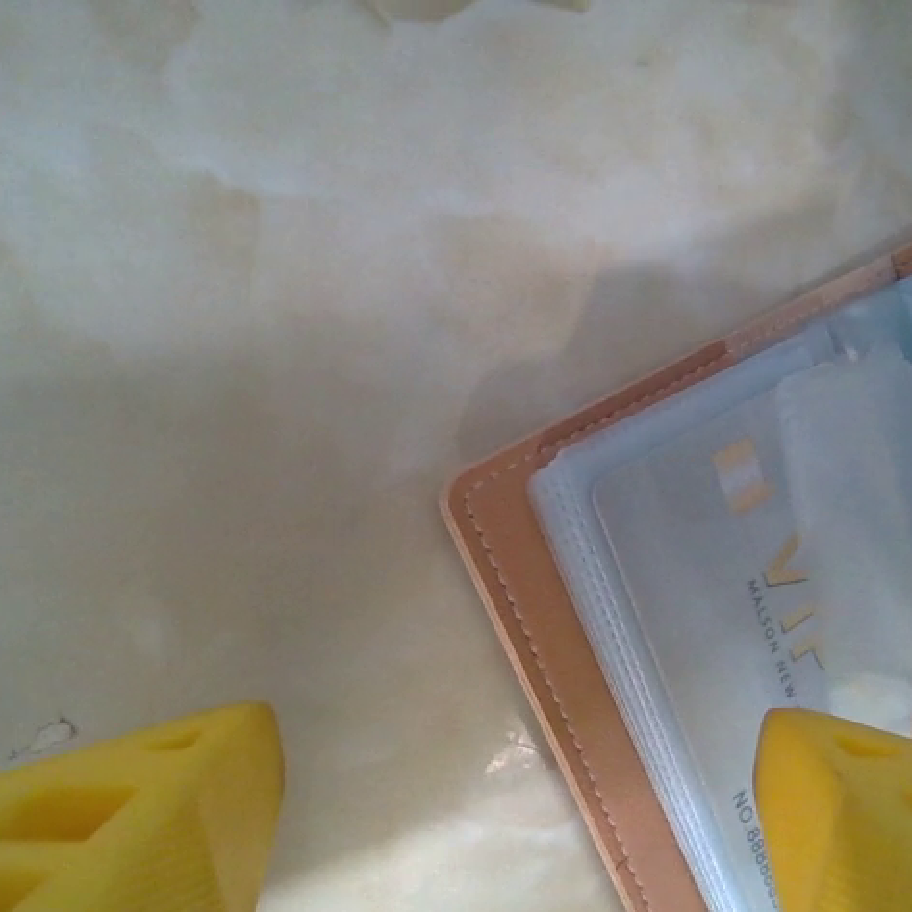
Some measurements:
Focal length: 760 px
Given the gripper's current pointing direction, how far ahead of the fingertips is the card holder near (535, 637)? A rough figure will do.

3 cm

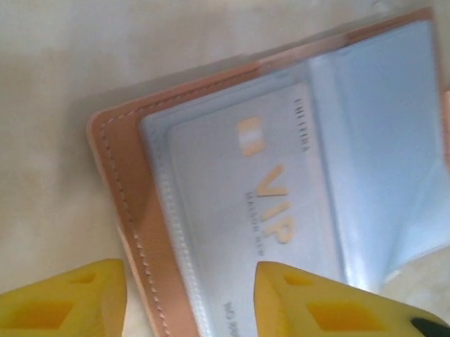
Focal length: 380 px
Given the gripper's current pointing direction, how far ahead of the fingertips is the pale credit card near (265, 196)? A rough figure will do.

3 cm

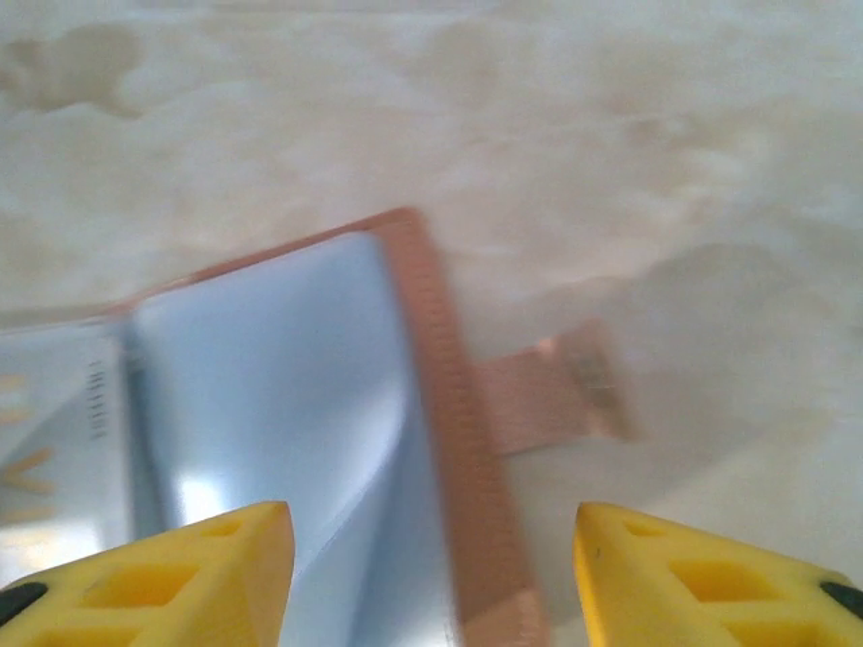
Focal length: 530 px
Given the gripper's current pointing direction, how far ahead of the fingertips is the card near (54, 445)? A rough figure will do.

3 cm

